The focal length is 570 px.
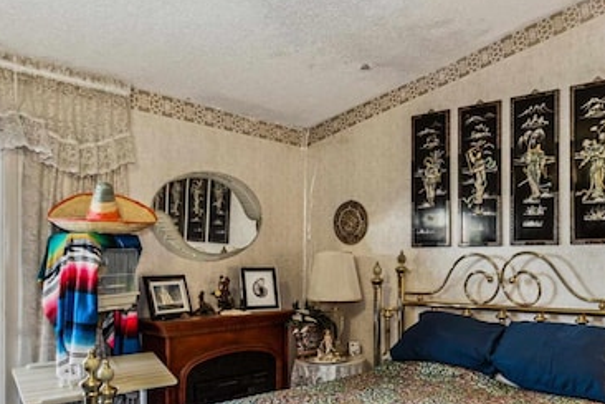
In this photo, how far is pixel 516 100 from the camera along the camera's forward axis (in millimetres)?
3662

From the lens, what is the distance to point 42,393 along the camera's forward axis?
3010 mm

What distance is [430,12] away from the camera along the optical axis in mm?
3302

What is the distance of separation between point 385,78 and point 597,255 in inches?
75.0

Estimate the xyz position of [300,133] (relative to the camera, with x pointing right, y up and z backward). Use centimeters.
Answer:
(-1, 57, -497)

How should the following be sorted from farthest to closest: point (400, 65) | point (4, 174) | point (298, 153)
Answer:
point (298, 153) → point (400, 65) → point (4, 174)

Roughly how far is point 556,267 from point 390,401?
1444 millimetres

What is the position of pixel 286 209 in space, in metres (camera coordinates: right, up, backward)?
(-0.12, -0.07, -4.80)

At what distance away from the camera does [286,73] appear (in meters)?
3.91

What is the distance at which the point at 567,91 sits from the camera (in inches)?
135

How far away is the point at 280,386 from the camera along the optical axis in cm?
415

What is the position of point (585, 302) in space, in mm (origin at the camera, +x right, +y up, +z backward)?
(1694, -594, -3224)

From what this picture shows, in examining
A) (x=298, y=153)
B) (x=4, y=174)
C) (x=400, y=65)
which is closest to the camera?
(x=4, y=174)

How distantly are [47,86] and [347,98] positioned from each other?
2023mm

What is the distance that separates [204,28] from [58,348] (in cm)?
191

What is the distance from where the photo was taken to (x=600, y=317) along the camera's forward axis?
3.14m

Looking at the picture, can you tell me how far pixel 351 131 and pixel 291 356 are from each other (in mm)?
1861

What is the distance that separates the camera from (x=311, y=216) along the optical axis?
4.90 metres

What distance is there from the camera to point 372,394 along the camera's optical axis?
2.85m

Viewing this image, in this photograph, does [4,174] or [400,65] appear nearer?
[4,174]

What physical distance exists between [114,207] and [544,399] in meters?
2.54

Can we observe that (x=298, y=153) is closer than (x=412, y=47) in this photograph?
No
